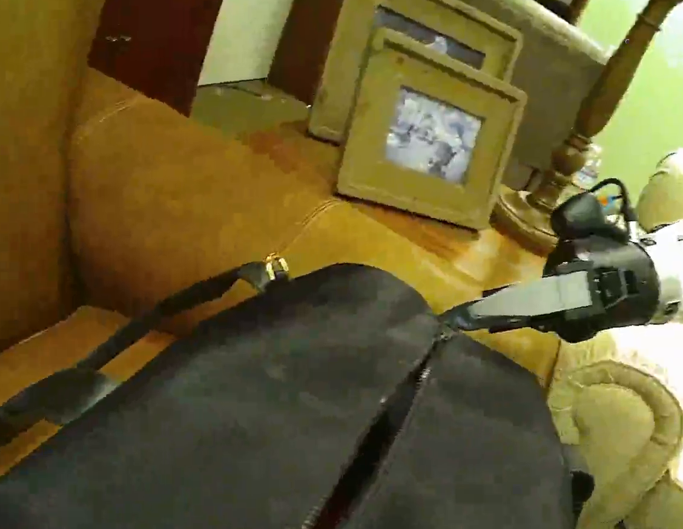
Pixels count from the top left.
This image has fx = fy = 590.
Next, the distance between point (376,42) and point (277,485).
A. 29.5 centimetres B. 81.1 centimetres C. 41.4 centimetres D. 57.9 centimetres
B. 81.1 centimetres

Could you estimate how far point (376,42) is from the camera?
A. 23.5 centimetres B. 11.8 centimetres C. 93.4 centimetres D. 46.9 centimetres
C. 93.4 centimetres

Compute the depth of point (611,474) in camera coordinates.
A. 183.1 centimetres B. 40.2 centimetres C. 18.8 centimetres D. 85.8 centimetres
D. 85.8 centimetres

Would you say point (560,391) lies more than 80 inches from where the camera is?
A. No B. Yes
A. No

